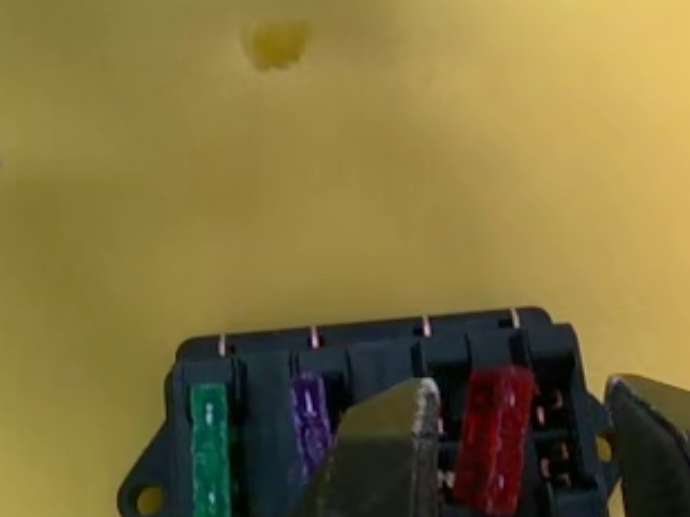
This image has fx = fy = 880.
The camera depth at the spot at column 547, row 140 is 16.3 centimetres.
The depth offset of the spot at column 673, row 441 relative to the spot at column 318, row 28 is -9.9 centimetres.
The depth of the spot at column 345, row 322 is 15.0 centimetres.
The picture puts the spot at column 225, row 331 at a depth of 15.0 centimetres.
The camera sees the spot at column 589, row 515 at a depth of 12.0 centimetres.
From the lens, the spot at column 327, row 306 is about 15.2 centimetres away.
